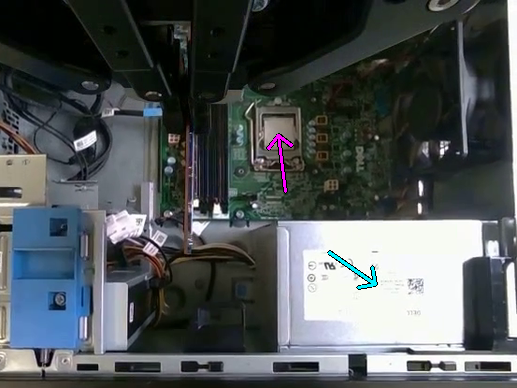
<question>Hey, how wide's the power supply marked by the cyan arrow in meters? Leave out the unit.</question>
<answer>0.075</answer>
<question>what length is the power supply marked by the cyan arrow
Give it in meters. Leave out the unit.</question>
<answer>0.107</answer>
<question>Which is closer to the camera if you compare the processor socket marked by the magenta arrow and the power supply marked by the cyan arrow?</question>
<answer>power supply</answer>
